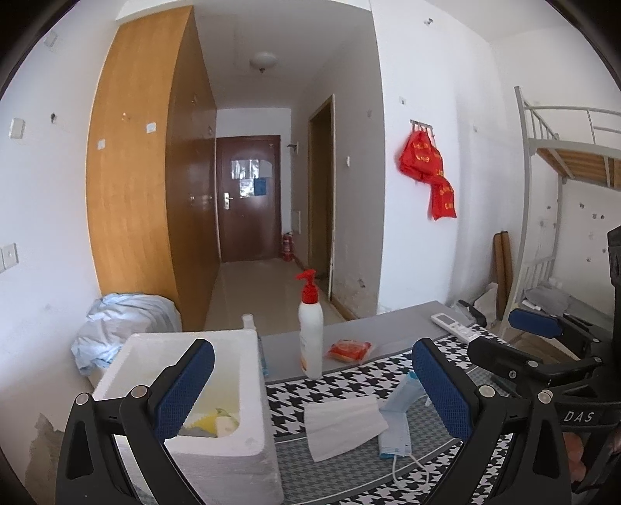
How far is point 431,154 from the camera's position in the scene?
3.992 ft

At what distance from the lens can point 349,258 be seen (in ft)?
6.363

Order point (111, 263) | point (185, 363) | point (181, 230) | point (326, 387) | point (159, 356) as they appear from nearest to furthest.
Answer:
point (185, 363) → point (159, 356) → point (326, 387) → point (111, 263) → point (181, 230)

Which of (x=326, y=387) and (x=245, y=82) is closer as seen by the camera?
(x=326, y=387)

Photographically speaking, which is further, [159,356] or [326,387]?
[326,387]

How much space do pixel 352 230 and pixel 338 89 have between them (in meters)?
1.313

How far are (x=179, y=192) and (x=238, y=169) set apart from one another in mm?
2284

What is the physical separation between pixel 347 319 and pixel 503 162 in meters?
2.196

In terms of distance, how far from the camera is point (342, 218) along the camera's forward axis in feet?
6.490

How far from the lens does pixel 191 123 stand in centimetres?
151.7

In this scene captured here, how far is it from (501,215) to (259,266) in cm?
326.8

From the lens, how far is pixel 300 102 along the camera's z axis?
9.180 feet

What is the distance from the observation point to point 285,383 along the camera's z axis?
15.71 inches

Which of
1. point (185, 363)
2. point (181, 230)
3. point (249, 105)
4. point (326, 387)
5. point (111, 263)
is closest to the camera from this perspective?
point (185, 363)

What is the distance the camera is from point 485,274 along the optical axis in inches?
74.50

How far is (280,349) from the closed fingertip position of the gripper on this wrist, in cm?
39.9

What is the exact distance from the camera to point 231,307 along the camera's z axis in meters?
2.282

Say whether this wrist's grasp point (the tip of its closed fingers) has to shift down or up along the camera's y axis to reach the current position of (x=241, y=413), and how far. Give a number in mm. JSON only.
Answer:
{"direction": "down", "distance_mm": 79}

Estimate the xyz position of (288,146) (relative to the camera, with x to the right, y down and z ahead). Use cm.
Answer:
(-35.3, -188.2, 327.6)

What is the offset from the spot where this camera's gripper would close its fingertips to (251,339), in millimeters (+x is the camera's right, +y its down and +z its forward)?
(-70, 45, 132)

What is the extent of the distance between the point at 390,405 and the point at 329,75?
259.0cm

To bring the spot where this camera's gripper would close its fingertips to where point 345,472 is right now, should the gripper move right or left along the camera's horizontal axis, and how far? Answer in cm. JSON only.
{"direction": "right", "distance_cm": 4.3}

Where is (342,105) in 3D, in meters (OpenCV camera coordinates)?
(0.259, -1.390, 1.661)

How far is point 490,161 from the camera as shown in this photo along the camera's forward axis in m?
1.539

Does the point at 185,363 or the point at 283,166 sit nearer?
the point at 185,363

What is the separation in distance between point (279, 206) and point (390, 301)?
2714 mm

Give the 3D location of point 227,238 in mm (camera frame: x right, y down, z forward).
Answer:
(-1358, -512, 3637)
